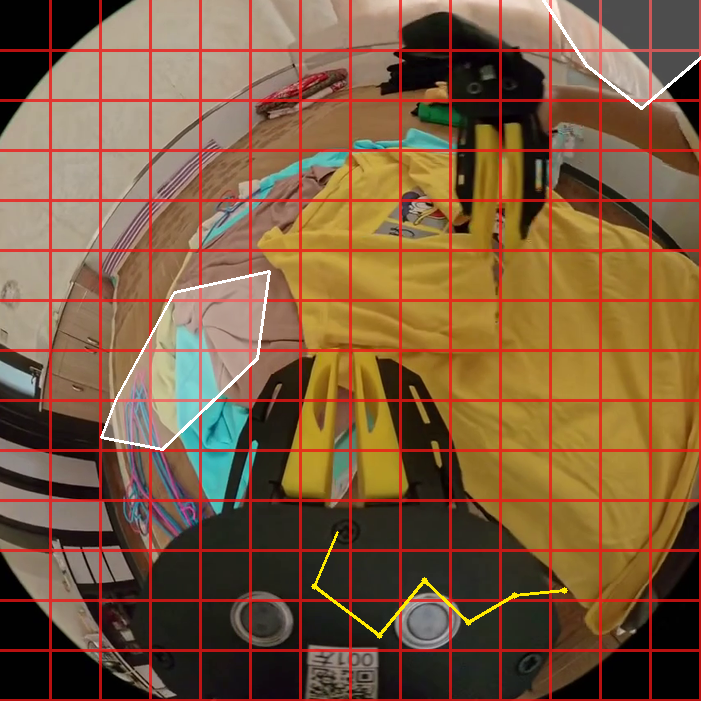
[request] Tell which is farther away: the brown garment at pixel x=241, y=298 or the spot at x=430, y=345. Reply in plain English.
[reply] The brown garment at pixel x=241, y=298, it's more distant.
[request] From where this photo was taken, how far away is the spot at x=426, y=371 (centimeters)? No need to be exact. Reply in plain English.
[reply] Around 20 cm.
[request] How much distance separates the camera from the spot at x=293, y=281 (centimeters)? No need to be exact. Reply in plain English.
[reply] About 28 cm.
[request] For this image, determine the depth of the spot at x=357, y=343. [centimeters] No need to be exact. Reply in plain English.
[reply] Around 22 cm.
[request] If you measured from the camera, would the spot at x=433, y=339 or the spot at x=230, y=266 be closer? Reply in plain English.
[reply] The spot at x=433, y=339, it seems.
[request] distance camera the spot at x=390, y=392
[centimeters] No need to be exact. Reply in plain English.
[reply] The camera is 9 cm from the spot at x=390, y=392.
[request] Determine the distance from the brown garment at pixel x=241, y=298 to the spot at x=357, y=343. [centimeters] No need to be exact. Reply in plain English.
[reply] Straight line: 24 cm.
